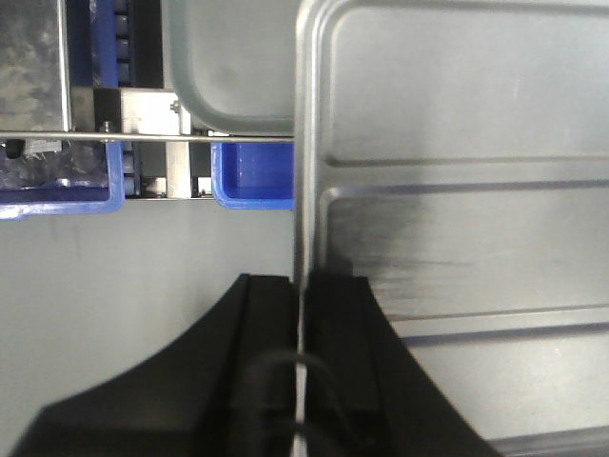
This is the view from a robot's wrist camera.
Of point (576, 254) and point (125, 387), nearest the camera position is point (125, 387).
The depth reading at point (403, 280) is 14 cm.
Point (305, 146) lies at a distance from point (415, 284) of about 5 cm.
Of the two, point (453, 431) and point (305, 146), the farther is point (305, 146).
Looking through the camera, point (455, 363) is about 15 cm away.
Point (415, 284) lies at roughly 14 cm from the camera.
